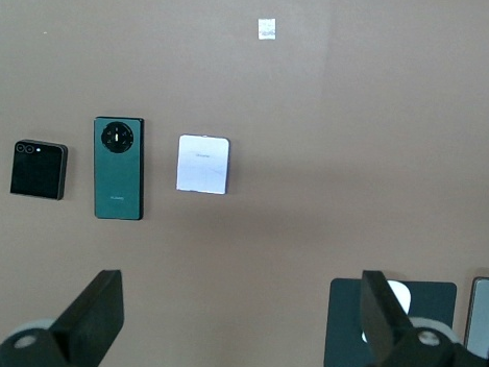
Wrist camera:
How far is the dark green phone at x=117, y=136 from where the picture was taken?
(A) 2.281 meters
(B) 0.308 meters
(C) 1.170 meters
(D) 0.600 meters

(D) 0.600 meters

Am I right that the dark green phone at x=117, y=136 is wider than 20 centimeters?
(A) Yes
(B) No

(B) No

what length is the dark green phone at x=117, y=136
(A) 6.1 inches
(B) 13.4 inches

(A) 6.1 inches

